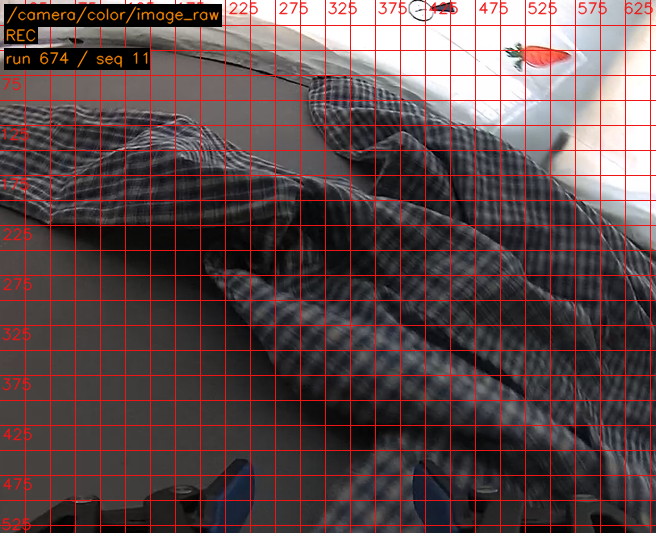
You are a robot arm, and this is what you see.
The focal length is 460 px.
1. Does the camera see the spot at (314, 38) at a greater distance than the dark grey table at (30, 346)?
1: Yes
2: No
1
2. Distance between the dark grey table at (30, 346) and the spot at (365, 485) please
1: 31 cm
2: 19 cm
2
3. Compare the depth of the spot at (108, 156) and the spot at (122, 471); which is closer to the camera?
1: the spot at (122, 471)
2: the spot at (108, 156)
1
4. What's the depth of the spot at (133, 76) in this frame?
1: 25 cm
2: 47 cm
2
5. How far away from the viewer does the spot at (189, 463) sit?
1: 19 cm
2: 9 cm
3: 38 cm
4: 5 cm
1
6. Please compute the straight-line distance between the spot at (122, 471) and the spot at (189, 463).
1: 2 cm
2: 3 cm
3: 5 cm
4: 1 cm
2
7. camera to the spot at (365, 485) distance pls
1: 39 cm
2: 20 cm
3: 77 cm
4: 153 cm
2
